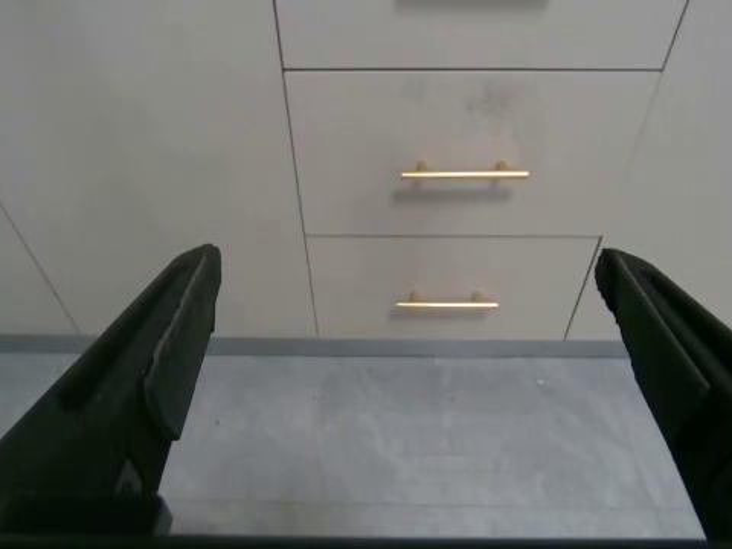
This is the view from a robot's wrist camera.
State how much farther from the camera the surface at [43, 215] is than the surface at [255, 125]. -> 106 millimeters
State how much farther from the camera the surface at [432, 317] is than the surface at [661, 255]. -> 120 millimeters
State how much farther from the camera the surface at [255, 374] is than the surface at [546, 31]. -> 356 millimeters
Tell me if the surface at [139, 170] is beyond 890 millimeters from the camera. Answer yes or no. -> No
